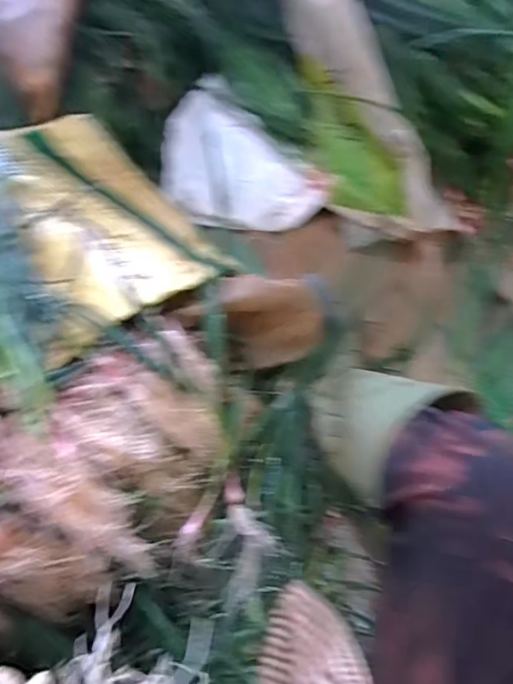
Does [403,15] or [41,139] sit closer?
[403,15]

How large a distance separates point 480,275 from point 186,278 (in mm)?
436

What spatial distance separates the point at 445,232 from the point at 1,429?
68.3 centimetres

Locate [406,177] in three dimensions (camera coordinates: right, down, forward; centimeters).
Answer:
(21.7, -23.8, 73.8)

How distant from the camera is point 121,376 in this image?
1.688 ft

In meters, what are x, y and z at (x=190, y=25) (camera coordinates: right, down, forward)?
(-0.107, -0.515, 0.829)

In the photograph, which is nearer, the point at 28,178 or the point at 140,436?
the point at 140,436

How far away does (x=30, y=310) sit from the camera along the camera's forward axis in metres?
0.502

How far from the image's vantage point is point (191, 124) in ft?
2.913

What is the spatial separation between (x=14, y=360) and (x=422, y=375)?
519mm

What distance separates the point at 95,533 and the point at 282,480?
9.25 inches

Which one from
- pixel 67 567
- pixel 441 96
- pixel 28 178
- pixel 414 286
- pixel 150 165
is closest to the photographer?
pixel 67 567

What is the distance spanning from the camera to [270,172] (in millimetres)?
881

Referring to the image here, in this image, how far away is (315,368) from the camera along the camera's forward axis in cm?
68.2

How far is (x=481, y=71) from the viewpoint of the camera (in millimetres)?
671

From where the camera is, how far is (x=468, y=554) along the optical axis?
0.292 metres

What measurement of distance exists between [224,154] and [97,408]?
22.17 inches

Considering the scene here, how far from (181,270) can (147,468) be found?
25.5 centimetres

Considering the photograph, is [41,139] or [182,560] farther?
[41,139]

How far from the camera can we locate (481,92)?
68.3cm

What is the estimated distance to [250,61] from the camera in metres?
0.847

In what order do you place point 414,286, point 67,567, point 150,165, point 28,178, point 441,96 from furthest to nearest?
point 150,165 → point 414,286 → point 441,96 → point 28,178 → point 67,567

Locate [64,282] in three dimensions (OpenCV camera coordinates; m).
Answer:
(-0.202, -0.062, 0.538)
